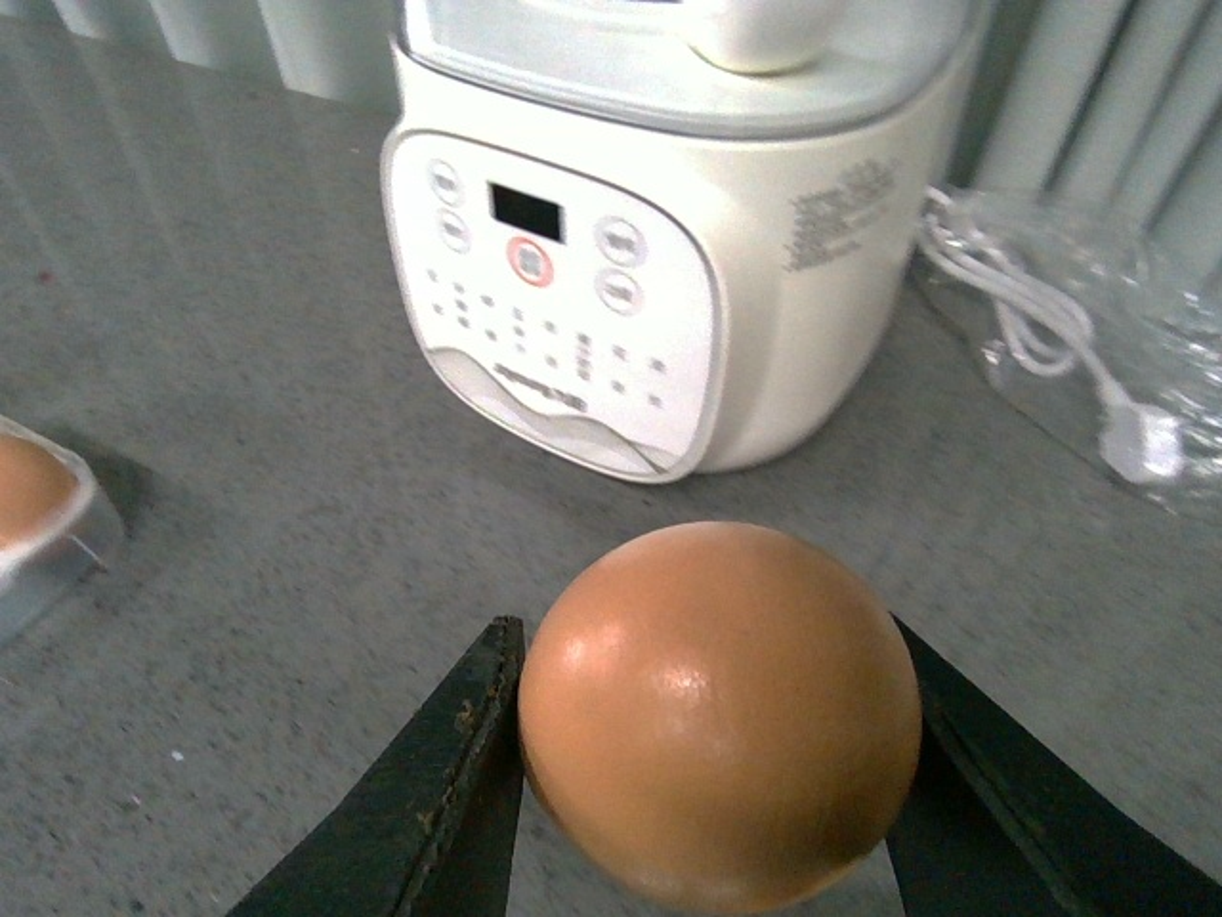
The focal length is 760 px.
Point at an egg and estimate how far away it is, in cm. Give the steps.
Pixel: (716, 709)
Opposite edges: (580, 574), (863, 856)
Span in the image = sqrt((863 - 580)^2 + (856 - 574)^2) = 400 px
Actual span: about 3.9 cm
Distance from the camera = focal length * actual span / span in the image = 760 * 3.9 / 400 = 7.4 cm
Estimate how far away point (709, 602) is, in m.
0.074
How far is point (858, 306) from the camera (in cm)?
28.6
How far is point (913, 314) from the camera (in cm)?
43.7
